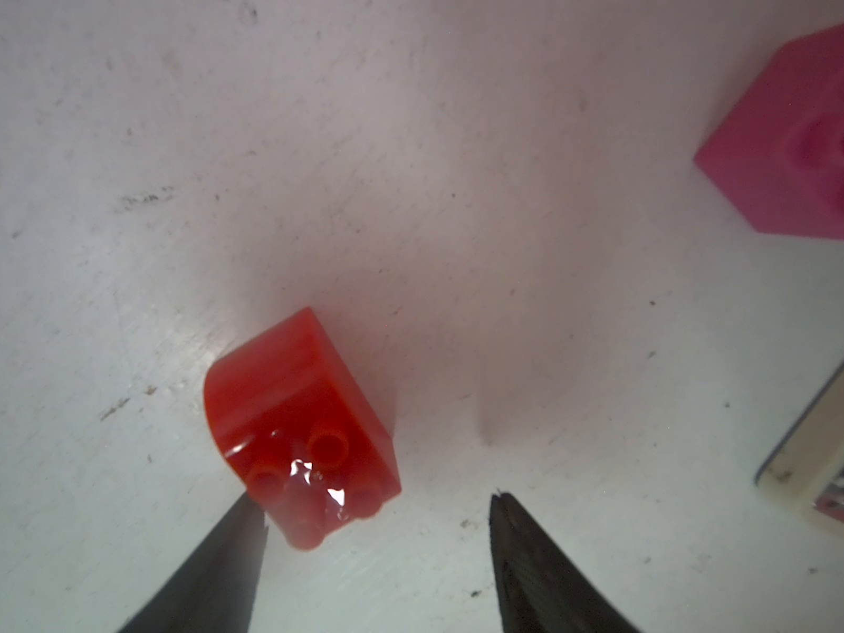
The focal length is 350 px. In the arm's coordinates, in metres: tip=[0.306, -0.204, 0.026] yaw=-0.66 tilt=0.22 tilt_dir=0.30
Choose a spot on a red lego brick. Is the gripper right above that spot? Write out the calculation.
Red lego brick: at (787, 156)
Going straight down, the gripper lands at: (365, 472)
Error right in the image ~ 0.092 m
Error up in the image ~ 0.084 m
Image right, in the arm's axes = (cos(yaw), sin(yaw)) = (cos(-0.66), sin(-0.66)) = (0.790, -0.613)
Image up, in the arm's axes = (-sin(yaw), cos(yaw)) = (0.613, 0.790)
Move = error right * image right + error up * image up = 0.092 * (0.790, -0.613) + 0.084 * (0.613, 0.790) = (0.124, 0.010) m
New position = tip + move = (0.306, -0.204) + (0.124, 0.010) = (0.430, -0.194) m
Distance to move = sqrt(0.124**2 + 0.010**2) = 0.124 m
Lined up (within 0.02 m)? 0.124 >= 0.02, so no
